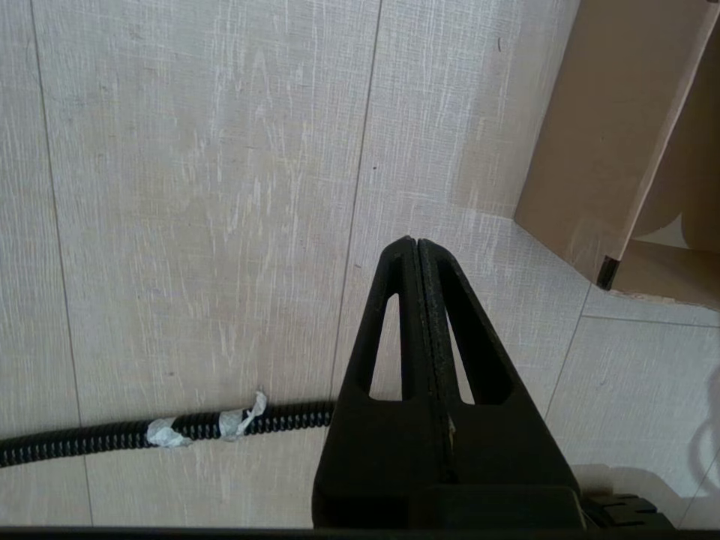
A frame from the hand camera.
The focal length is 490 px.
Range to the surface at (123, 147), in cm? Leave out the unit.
32.9
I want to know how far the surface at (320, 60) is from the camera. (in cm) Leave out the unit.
31.7
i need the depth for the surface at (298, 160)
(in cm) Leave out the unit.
34.0
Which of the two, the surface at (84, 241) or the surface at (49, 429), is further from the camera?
surface at (49, 429)
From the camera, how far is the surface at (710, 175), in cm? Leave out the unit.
36.0
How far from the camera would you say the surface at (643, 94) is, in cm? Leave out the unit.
24.3
